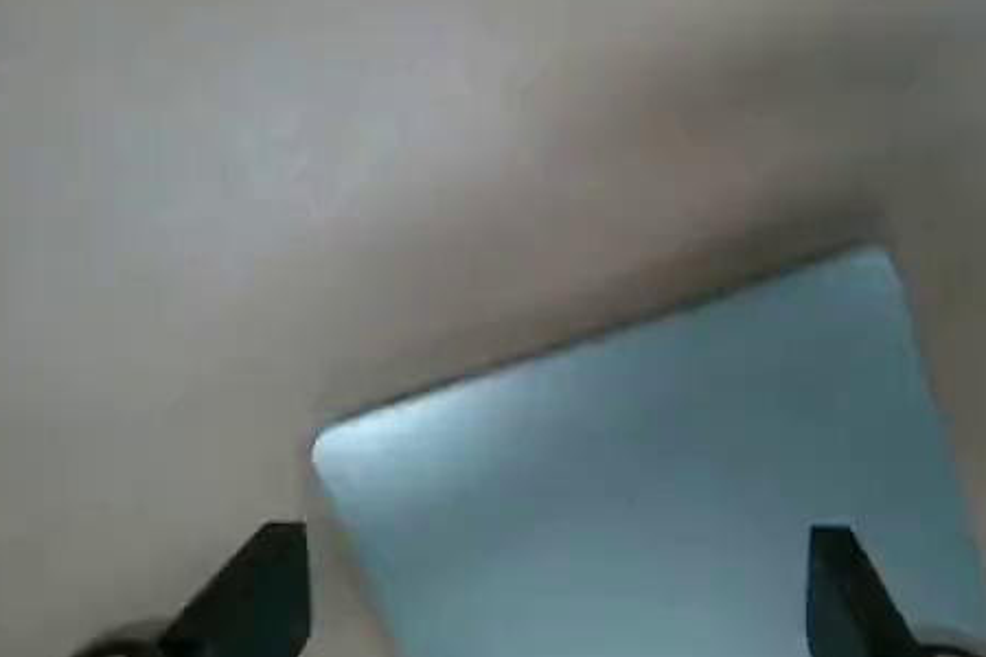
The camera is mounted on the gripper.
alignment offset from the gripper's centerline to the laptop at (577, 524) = left 1 cm, down 6 cm
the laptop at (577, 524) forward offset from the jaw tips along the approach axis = 14 cm
